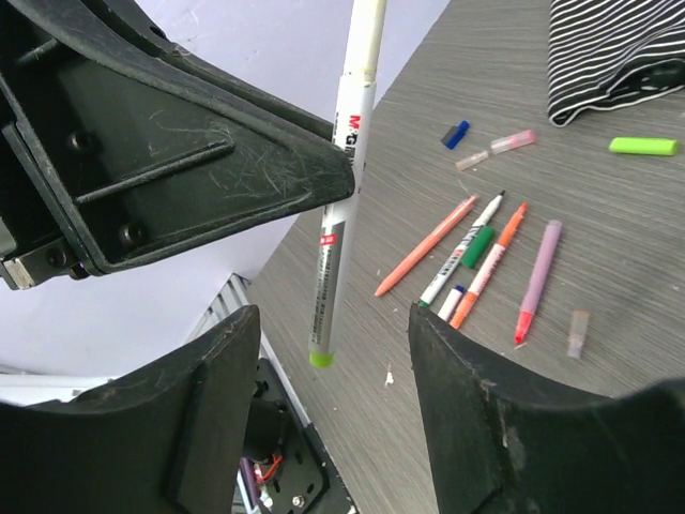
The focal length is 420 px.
> Drag the striped cloth located at 617,50 horizontally toward the nearest side edge of the frame. Which of its sides is at the front, right or left?
Options: right | left
right
> In photo terms, if a rope tied to the white pen located at 453,261 is pulled rightwards, does the white pen located at 453,261 move toward the centre or away from the centre?
Options: away from the centre | toward the centre
away from the centre
> After the wrist spins the camera 360 degrees about its viewing axis, where does the striped cloth located at 617,50 appear, left or right?
Options: right | left
right
> Which direction would be a mistaken instruction for sliding from the white pen located at 453,261 over to the bright green cap located at 317,359 in this image, left or right?
Options: right | left
right
